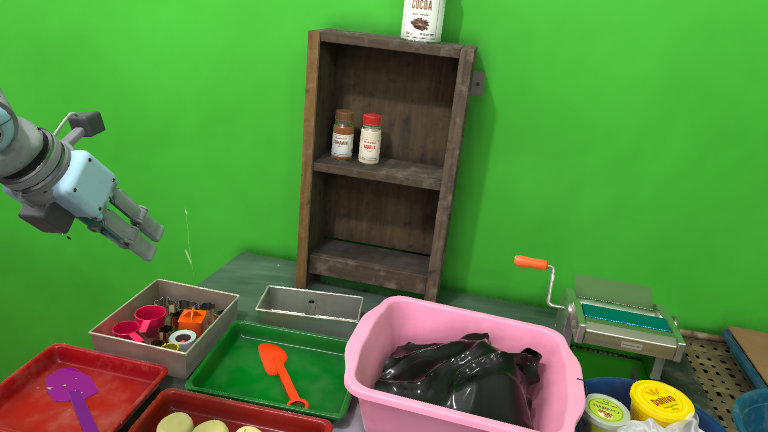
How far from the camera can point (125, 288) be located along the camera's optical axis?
5.059ft

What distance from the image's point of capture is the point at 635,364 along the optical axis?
1107 mm

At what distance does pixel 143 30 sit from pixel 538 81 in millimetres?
885

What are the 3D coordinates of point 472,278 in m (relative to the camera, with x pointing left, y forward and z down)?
(-0.209, 1.324, 0.147)

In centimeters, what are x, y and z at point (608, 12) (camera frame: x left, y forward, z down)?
(-43.1, 107.6, -39.0)

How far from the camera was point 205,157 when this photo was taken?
135.5 cm

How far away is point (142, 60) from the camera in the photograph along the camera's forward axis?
4.271 feet

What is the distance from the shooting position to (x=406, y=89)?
3.912ft

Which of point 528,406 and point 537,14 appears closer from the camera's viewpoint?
point 528,406

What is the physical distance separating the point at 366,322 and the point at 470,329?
0.202 meters

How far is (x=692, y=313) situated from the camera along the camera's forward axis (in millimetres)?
1246

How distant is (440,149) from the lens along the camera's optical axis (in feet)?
4.009

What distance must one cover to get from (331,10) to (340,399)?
2.551 feet

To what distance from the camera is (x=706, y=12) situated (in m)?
1.044

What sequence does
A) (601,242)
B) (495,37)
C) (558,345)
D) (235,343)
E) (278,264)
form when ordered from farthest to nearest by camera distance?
(278,264) > (601,242) > (495,37) > (235,343) > (558,345)

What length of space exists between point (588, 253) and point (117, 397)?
0.969 meters

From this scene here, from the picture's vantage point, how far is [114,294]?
1.557 m

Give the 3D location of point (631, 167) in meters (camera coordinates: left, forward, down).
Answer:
(-0.514, 1.166, -0.101)

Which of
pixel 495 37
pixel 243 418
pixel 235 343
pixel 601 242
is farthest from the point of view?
pixel 601 242

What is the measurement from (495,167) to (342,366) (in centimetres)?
53.5

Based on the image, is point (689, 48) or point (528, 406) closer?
point (528, 406)

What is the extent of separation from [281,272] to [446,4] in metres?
0.703

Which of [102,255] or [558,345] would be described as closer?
[558,345]
